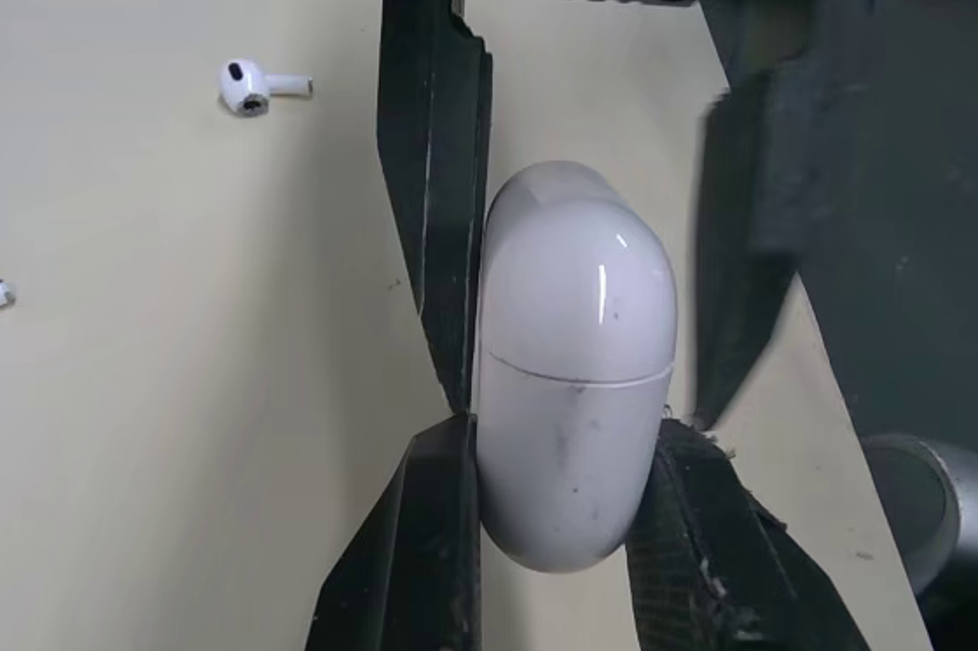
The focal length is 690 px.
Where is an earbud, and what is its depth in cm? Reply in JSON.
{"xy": [247, 88], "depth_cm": 21.0}
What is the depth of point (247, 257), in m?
0.18
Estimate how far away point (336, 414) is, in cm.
16.1
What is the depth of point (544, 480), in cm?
7.2
